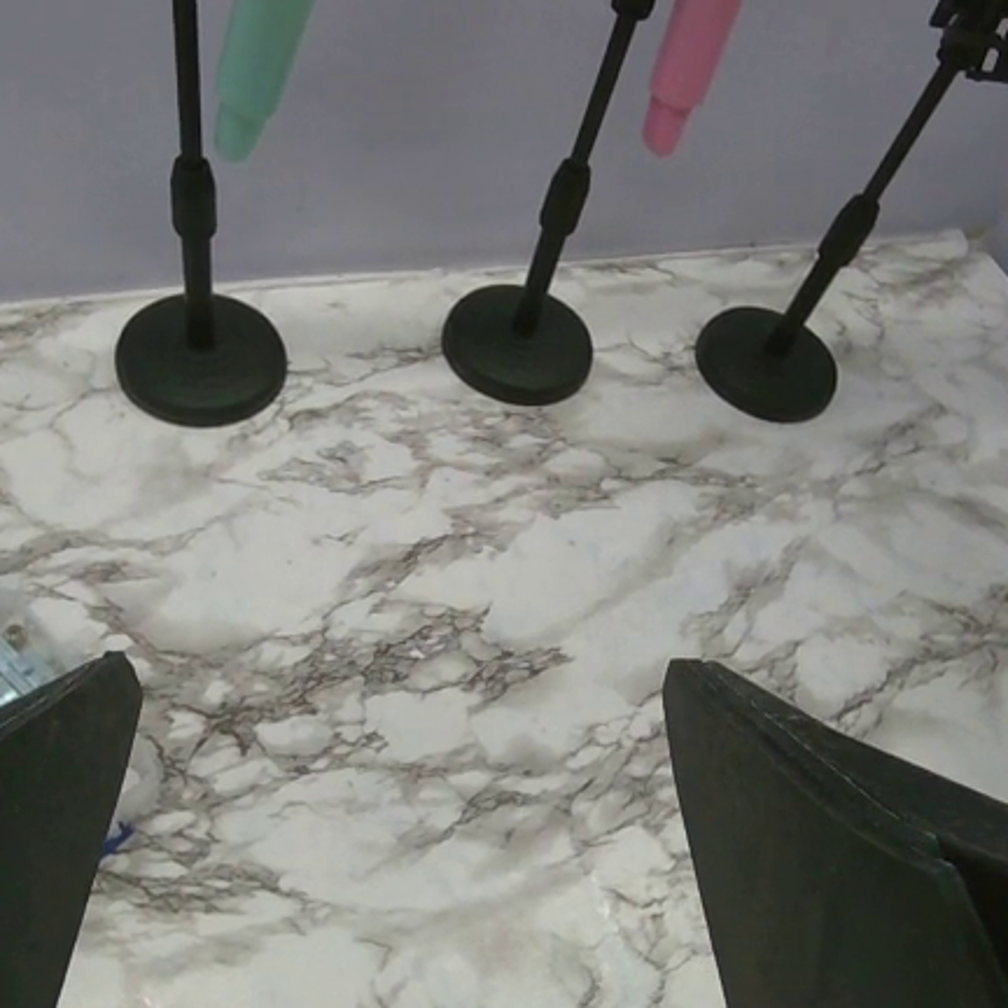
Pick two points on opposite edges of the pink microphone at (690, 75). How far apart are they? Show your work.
Real size ≈ 3.0 cm
Endpoints: (657, 64), (710, 82)
Size in pixels = sqrt((710 - 657)^2 + (82 - 64)^2) = 56 px
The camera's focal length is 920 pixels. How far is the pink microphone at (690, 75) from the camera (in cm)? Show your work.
Distance from the camera = focal length * real size / size in pixels = 920 * 3.0 / 56 = 49.3 cm
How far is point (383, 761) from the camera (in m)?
0.484
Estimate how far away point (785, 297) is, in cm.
75.6
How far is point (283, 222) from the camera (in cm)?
63.5
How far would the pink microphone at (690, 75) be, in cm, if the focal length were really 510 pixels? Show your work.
Distance from the camera = focal length * real size / size in pixels = 510 * 3.0 / 56 = 27.3 cm
